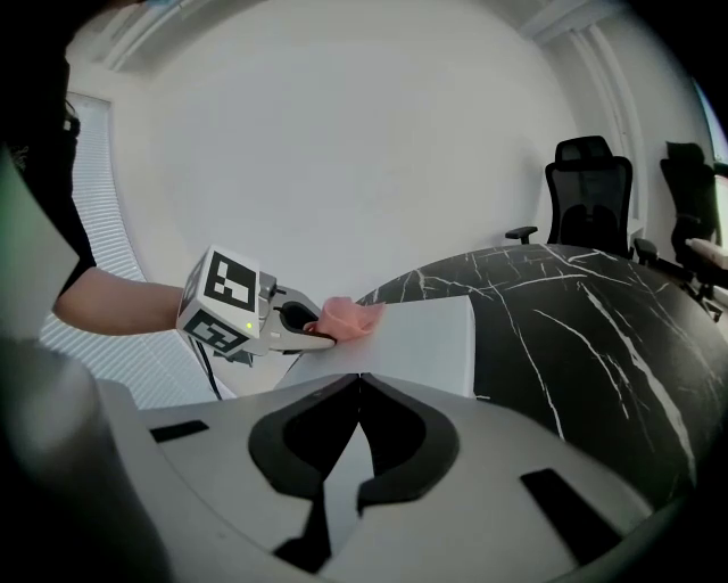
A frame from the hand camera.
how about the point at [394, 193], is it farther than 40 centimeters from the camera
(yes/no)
Yes.

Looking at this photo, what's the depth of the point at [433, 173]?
Roughly 65.9 centimeters.

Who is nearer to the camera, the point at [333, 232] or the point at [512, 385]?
The point at [512, 385], by the look of it.

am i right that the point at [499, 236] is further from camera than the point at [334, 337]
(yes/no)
Yes.

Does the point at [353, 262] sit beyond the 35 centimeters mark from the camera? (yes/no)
Yes.

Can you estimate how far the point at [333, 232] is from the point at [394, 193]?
About 31.7 centimeters.

